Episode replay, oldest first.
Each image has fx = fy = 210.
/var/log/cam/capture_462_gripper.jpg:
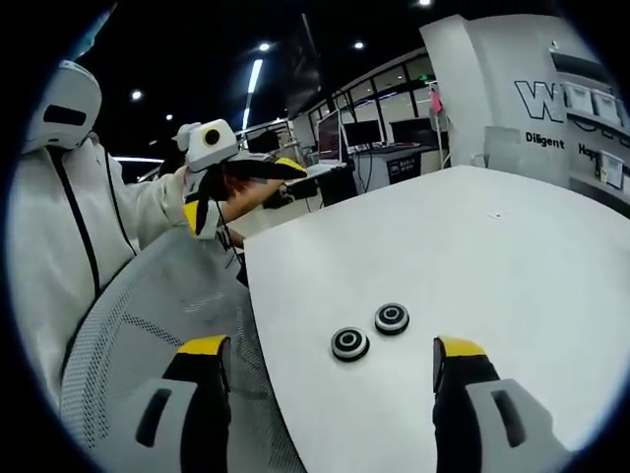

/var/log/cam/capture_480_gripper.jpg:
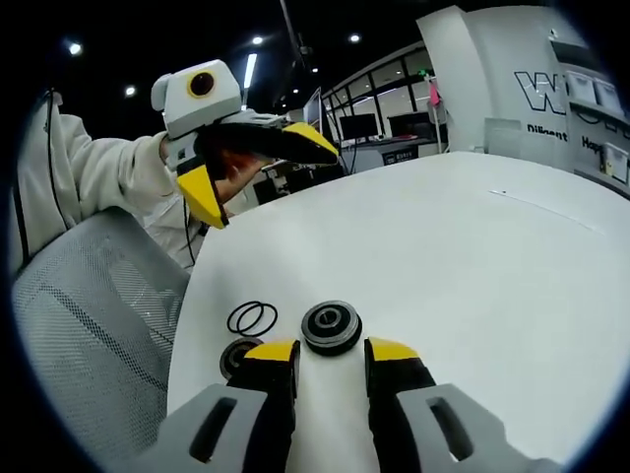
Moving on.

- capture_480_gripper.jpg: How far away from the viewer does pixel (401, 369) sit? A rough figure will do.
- 64 millimeters
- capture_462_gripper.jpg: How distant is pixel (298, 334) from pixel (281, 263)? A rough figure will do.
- 213 millimeters
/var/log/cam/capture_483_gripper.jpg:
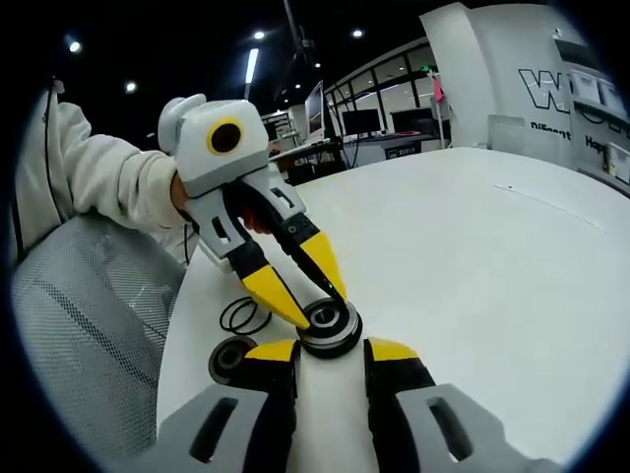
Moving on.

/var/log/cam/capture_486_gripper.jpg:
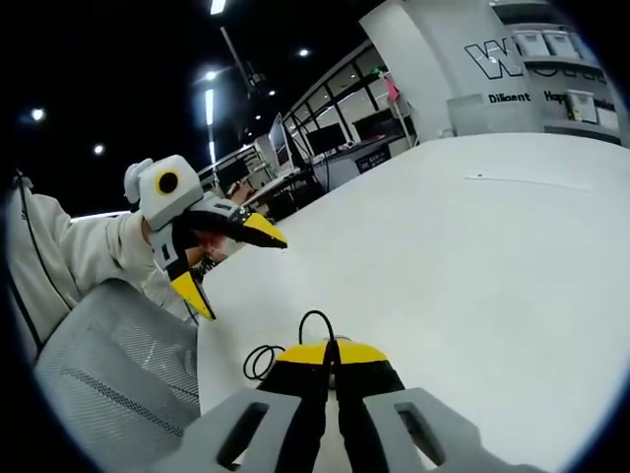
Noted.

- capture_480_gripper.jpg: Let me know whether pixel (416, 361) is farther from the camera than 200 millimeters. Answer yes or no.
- no
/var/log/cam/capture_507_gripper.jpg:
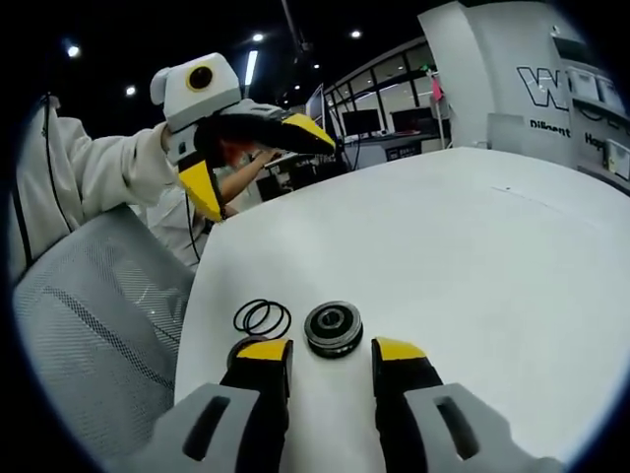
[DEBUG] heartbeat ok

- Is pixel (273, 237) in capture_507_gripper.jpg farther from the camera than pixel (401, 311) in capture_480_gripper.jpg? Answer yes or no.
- yes
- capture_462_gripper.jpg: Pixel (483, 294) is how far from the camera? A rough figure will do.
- 227 millimeters
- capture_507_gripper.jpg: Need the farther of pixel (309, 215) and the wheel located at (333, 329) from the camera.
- pixel (309, 215)
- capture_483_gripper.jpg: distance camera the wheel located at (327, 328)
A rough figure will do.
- 118 millimeters
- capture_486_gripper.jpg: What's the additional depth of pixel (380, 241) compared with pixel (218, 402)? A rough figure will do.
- 145 millimeters
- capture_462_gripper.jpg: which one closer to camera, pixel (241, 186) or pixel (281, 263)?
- pixel (241, 186)
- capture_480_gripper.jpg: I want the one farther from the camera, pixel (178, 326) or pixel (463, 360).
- pixel (178, 326)
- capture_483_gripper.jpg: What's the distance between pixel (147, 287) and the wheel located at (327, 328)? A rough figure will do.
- 262 millimeters
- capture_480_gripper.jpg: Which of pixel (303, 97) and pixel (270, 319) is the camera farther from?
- pixel (303, 97)
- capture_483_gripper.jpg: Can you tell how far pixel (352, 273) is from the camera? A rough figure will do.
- 192 millimeters
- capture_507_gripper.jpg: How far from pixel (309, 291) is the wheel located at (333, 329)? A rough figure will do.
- 77 millimeters
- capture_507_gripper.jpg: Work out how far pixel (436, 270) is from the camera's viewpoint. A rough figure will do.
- 179 millimeters
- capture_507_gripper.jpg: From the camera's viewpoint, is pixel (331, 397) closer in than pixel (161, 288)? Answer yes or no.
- yes
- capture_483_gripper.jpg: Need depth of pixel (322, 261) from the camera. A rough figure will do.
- 133 millimeters
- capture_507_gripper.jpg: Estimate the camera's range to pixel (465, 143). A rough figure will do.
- 1810 millimeters
